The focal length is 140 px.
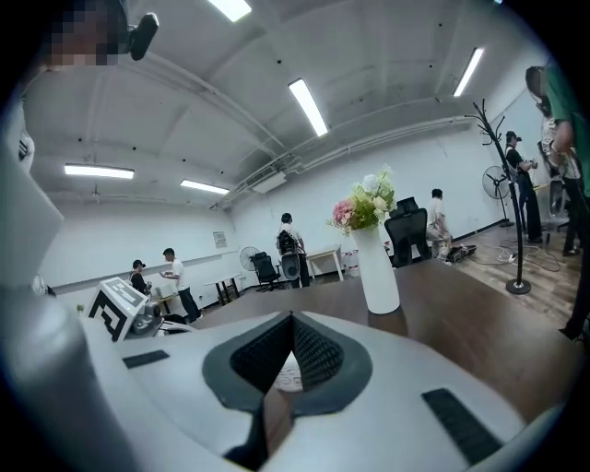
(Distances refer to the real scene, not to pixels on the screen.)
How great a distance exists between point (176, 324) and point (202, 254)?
407.2 cm

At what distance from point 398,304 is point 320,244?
319.0cm

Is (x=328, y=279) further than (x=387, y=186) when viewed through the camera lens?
Yes

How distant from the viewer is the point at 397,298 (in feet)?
0.983

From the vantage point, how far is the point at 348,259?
9.585 ft

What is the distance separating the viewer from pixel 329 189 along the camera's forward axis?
3258mm

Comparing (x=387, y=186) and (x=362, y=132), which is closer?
(x=387, y=186)

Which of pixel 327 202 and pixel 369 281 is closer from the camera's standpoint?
pixel 369 281

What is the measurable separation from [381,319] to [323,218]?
322.5cm

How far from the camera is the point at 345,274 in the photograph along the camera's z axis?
3.109 m

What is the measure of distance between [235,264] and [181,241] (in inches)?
73.80

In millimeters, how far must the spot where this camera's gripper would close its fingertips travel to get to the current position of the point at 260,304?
680

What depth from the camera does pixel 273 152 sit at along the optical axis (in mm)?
2827

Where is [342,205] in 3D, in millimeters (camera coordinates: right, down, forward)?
(107, -83, 301)

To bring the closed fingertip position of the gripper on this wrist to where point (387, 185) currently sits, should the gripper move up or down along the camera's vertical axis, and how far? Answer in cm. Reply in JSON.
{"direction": "up", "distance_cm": 18.3}

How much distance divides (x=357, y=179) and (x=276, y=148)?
81.90 inches

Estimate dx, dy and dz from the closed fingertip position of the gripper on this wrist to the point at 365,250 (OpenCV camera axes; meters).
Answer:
(0.182, -0.032, 0.217)

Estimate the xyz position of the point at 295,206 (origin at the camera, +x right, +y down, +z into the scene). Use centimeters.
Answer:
(1.0, -96.3, 367.7)

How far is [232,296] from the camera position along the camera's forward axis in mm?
3431

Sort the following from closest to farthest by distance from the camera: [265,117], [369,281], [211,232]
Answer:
1. [369,281]
2. [265,117]
3. [211,232]

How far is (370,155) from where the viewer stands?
9.057ft

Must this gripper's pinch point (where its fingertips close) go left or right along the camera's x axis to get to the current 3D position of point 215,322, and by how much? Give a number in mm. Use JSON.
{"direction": "left", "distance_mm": 391}

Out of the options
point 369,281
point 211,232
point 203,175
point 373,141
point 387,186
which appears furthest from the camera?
point 211,232

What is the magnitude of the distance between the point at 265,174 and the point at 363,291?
3332 mm

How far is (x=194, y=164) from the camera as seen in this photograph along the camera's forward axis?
8.095 ft

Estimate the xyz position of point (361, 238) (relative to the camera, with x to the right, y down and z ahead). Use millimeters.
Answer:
(164, -9, 322)

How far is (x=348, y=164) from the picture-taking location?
118.06 inches
